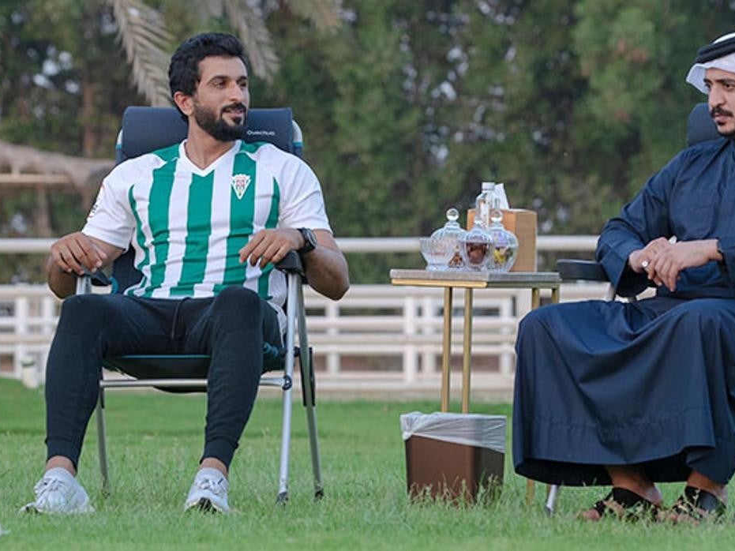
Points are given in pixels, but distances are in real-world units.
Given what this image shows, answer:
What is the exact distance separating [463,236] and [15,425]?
662cm

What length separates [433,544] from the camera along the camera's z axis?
6537 millimetres

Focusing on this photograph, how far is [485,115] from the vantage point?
106 ft

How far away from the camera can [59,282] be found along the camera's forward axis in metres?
8.45

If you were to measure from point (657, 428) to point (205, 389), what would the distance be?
1259 mm

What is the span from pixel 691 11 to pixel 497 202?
21.8 meters

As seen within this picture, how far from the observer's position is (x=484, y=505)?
313 inches

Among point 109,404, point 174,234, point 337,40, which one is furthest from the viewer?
point 337,40

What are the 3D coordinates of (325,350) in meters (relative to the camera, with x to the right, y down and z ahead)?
(-0.24, 0.44, 19.51)

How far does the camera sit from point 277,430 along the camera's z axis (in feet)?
46.0

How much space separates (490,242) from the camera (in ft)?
27.1

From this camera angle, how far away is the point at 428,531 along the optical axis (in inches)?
272

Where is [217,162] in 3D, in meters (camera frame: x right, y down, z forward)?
(-0.39, -0.30, 8.82)

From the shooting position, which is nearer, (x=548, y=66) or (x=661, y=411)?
(x=661, y=411)

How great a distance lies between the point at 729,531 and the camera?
6.79m

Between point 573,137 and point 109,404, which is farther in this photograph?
point 573,137

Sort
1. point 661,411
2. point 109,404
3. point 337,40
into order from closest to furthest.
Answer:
point 661,411 → point 109,404 → point 337,40

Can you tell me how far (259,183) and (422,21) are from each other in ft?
79.2

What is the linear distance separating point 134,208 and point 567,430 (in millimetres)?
1779

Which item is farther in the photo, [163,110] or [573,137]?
[573,137]

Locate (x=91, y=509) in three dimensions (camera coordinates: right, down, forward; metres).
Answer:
(-0.62, 0.52, 7.58)

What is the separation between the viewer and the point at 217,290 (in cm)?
846

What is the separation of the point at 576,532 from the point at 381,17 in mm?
24252
